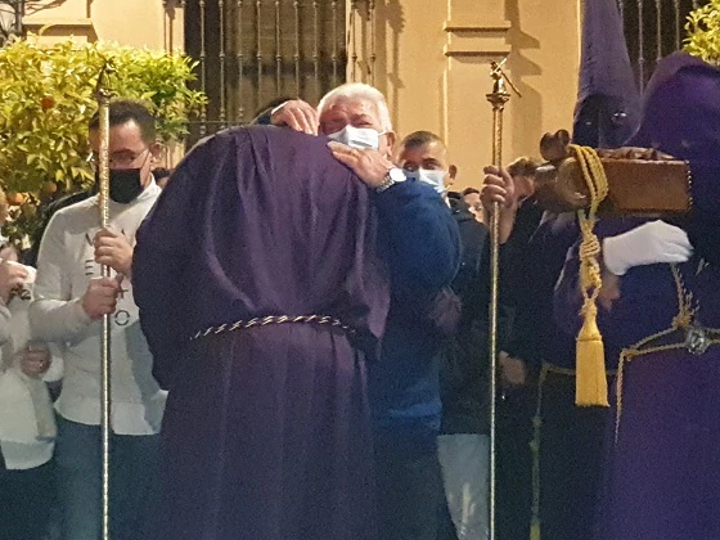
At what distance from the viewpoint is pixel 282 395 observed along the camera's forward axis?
179 inches

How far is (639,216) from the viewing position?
4.24 metres

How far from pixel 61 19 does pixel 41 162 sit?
6.24m

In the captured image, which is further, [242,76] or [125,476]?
[242,76]

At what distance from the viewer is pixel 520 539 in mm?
6393

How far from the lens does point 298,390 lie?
4559mm

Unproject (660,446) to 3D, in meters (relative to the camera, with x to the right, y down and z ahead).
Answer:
(0.77, 0.46, 4.19)

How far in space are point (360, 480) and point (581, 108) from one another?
2.22 m

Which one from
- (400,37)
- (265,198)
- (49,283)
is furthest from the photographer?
(400,37)

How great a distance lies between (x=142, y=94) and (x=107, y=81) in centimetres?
40

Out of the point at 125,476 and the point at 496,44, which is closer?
the point at 125,476

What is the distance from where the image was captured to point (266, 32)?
12538 millimetres

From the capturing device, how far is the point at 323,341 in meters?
4.62

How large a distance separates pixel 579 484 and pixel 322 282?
65.5 inches

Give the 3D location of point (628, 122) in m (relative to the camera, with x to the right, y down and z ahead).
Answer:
(1.00, -0.55, 6.13)

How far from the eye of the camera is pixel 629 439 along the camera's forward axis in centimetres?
427

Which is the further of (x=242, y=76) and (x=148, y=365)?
(x=242, y=76)

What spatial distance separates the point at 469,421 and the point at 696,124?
244 cm

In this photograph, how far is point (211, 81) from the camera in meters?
12.4

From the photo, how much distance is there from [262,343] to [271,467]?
352 millimetres

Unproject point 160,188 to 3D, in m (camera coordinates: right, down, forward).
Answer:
(-0.72, -0.29, 5.67)

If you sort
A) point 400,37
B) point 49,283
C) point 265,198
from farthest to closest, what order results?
1. point 400,37
2. point 49,283
3. point 265,198

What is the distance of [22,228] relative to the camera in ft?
20.5
